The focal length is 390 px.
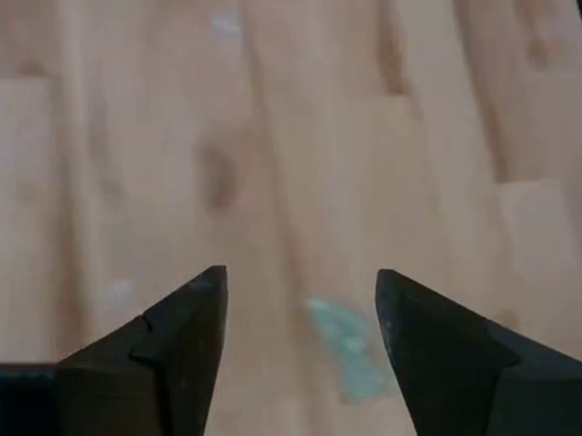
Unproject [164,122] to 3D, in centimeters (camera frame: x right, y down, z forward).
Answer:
(-6.6, -4.9, 20.0)

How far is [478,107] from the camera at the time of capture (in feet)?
0.82

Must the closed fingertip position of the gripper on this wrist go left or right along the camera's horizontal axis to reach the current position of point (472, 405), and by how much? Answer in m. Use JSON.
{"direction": "right", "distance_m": 0.025}

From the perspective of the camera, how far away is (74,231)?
0.588 ft

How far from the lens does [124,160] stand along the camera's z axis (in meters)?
0.19

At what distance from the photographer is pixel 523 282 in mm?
233

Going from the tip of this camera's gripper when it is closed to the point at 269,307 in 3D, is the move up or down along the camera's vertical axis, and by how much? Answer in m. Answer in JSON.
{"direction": "down", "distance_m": 0.024}

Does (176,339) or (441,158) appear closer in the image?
(176,339)

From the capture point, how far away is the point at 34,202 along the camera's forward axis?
0.582ft

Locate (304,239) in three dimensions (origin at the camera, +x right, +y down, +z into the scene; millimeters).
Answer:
(7, 11, 206)

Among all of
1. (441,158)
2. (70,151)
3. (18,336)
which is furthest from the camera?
(441,158)

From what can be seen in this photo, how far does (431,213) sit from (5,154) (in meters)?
0.22

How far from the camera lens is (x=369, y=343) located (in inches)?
7.98

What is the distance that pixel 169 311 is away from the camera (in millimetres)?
77

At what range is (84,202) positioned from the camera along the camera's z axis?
0.600ft

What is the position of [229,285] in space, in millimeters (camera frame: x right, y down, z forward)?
(-30, 33, 192)

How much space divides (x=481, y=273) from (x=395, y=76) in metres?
0.13

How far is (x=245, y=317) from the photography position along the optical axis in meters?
0.19

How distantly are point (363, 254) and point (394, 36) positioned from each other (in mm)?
138

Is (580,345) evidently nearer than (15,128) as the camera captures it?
No

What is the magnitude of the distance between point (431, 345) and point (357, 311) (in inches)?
5.07

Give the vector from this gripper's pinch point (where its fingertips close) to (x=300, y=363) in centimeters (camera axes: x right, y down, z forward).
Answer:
(0.0, 5.2, 8.3)

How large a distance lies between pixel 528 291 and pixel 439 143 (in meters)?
0.10

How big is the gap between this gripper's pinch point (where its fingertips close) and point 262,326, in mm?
90

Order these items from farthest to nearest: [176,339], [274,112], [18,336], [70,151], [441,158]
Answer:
[441,158]
[274,112]
[70,151]
[18,336]
[176,339]

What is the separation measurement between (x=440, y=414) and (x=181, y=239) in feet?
0.47

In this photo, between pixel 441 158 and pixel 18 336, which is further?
pixel 441 158
